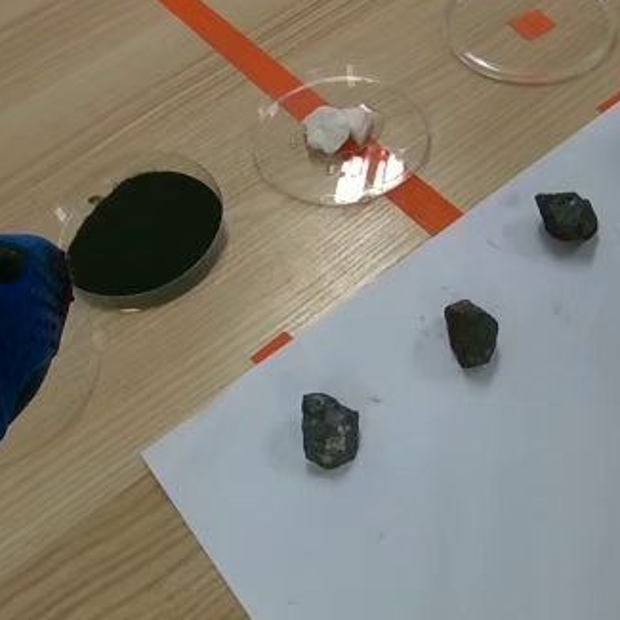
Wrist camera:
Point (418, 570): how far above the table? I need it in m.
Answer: 0.000
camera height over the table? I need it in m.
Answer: 0.286
